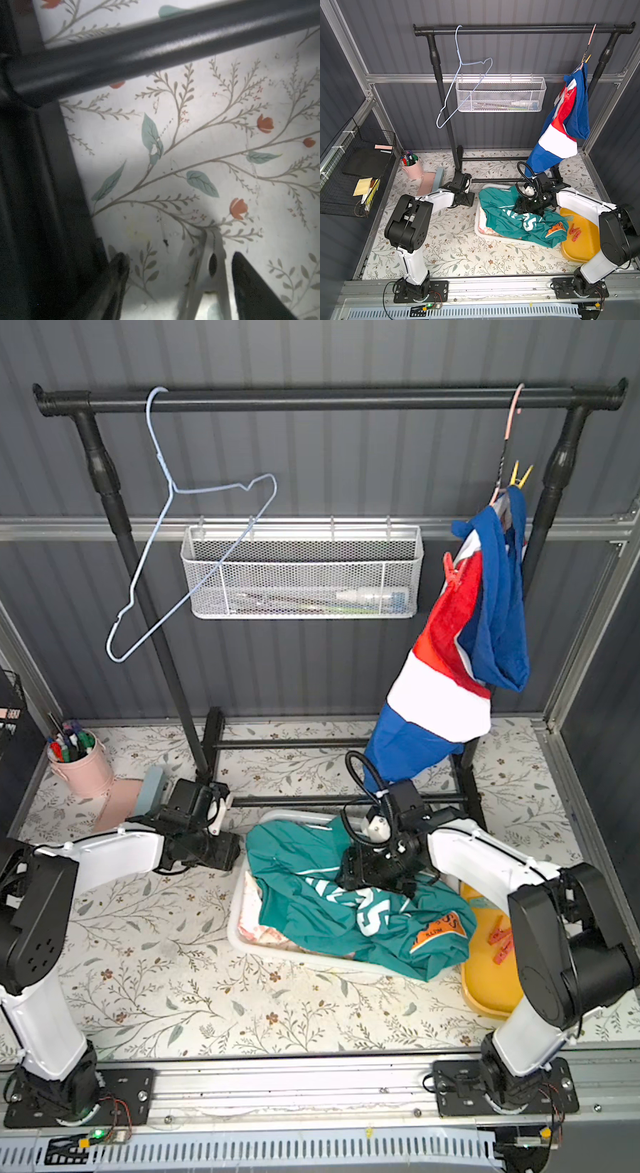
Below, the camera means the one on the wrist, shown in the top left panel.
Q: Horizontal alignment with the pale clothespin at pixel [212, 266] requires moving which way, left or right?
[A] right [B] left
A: A
